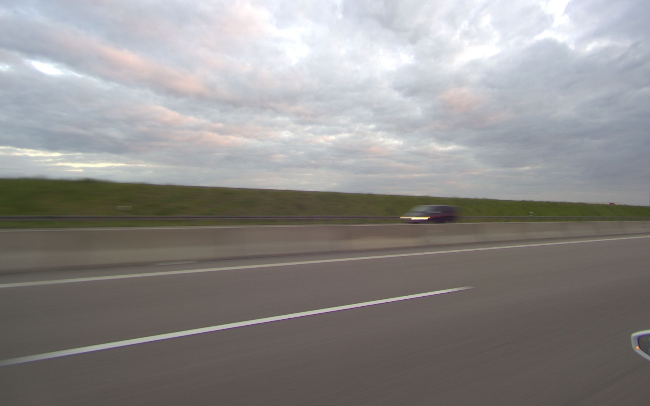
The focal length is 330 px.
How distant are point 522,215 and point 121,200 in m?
54.9

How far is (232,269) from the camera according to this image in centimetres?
749

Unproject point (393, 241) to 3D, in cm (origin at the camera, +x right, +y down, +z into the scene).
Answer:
(234, 121, 1175)

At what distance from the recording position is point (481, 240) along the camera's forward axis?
46.0ft

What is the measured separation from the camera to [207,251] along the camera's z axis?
862cm

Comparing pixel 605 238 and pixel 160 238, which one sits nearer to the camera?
pixel 160 238

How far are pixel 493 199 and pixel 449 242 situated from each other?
48.3m

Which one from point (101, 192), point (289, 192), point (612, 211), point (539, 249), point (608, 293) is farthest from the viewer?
point (612, 211)

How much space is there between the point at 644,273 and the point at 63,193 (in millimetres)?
34082

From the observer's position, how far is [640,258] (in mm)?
10234

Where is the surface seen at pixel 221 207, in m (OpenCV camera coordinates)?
(-9.96, 0.14, 31.38)

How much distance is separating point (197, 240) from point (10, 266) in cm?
357

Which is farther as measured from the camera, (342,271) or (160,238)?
(160,238)

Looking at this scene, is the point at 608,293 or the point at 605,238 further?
the point at 605,238

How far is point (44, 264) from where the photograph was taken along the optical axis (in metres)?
6.90

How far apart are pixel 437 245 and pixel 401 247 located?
5.98 ft

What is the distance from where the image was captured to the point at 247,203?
109 feet

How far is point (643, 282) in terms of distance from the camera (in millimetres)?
6877

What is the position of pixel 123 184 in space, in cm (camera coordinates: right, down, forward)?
(-1807, -177, 2949)

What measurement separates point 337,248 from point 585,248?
375 inches

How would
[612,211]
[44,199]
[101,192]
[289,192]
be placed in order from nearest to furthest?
1. [44,199]
2. [101,192]
3. [289,192]
4. [612,211]

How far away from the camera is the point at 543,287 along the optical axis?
20.8 ft

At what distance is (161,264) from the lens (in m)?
7.89
